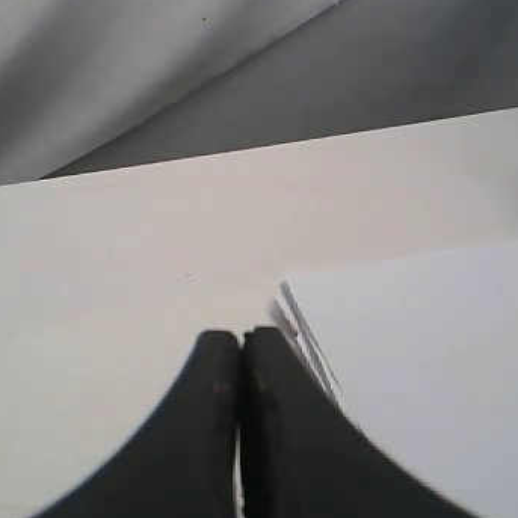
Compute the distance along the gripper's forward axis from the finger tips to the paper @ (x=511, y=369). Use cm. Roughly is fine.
26 cm
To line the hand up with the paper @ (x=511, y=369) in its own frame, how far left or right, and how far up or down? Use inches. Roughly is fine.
6 in right, then 6 in down
